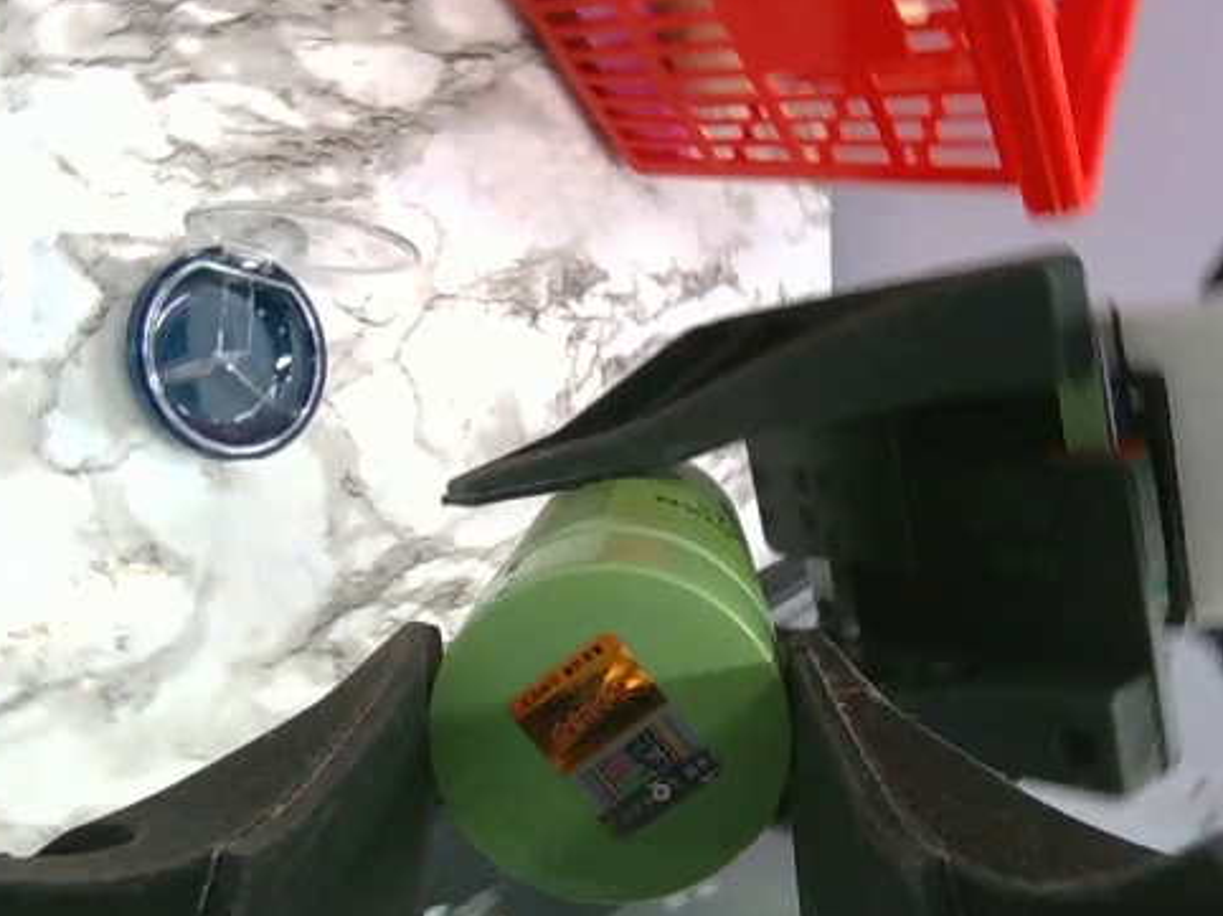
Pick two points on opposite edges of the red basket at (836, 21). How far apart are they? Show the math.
Real size ≈ 28.0 cm
Edges: (546, 53), (1127, 53)
Size in the image = 1127 - 546 = 581 px
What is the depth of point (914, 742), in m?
0.096
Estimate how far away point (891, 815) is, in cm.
7.7
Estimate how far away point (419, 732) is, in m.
0.119
